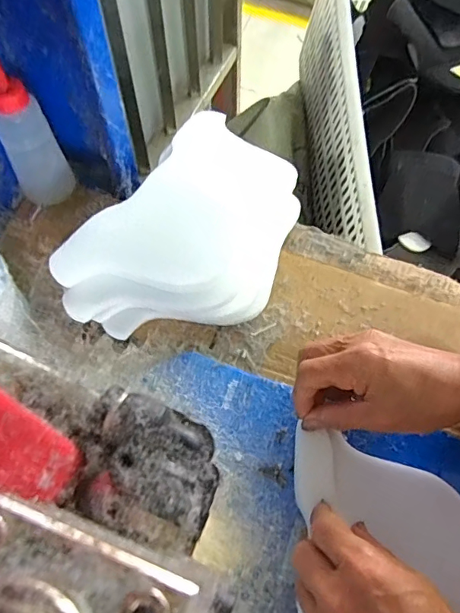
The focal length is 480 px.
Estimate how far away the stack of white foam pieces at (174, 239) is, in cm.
44.6
